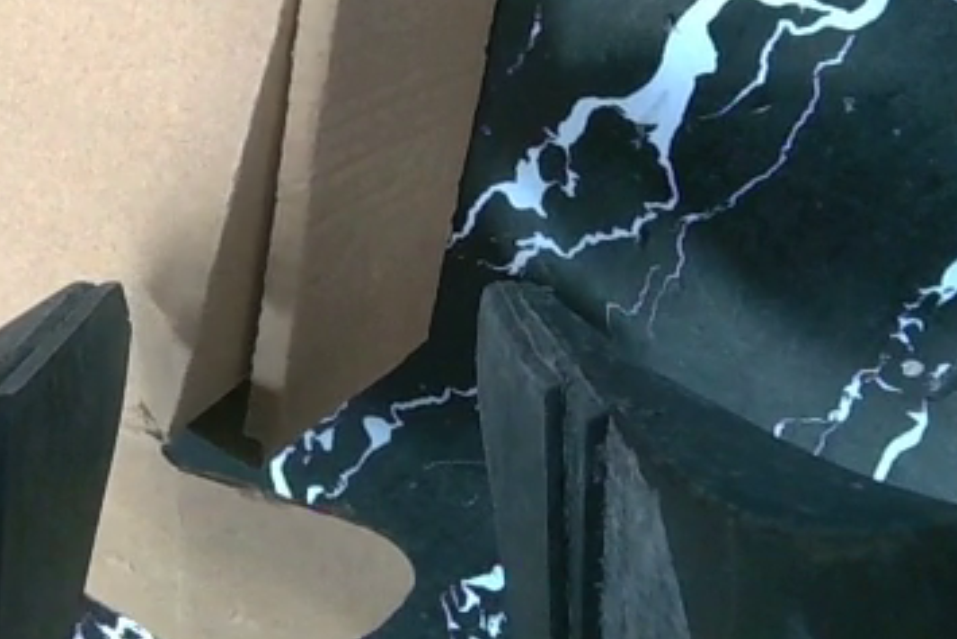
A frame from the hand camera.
How far must you still advance to be level with the cardboard at x=6, y=33?
1) 24 mm 2) 48 mm 3) 34 mm
2)
Left of the end effector or right of it, where's the cardboard at x=6, y=33?
1) left 2) right
1)
